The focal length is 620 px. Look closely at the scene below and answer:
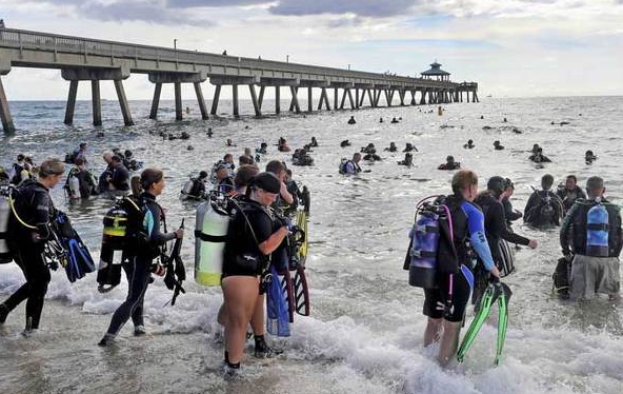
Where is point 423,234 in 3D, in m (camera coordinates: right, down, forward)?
(0.93, 0.31, 5.18)

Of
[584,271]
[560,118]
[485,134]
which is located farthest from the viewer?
[560,118]

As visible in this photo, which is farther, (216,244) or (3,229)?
(3,229)

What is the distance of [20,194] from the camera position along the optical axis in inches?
236

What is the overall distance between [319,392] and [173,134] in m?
40.0

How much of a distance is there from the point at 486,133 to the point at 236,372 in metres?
43.9

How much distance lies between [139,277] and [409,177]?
58.4ft

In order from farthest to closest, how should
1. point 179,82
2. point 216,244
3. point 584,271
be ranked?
1. point 179,82
2. point 584,271
3. point 216,244

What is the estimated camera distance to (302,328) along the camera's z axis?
6.64m

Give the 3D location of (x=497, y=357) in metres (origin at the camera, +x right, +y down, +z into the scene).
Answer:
(1.68, 1.46, 5.68)

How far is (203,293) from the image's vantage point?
8416 mm

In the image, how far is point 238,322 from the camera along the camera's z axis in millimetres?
5248

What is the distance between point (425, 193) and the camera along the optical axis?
63.3 feet

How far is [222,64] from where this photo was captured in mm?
59149

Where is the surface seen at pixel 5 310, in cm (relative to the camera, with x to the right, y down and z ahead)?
(-331, 122, 671)

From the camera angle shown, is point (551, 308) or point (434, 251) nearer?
point (434, 251)

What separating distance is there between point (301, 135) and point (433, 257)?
40.9m

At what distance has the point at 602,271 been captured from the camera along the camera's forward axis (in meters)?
7.98

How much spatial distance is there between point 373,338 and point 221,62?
55215 millimetres

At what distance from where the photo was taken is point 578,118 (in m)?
74.0

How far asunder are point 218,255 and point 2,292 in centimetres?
462

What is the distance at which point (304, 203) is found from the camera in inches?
596

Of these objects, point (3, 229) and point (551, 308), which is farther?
point (551, 308)
